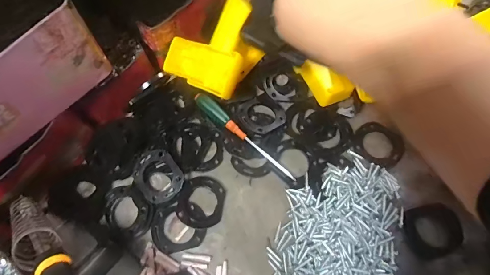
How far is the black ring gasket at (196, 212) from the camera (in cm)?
35.5
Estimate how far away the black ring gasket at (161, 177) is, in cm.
36.0
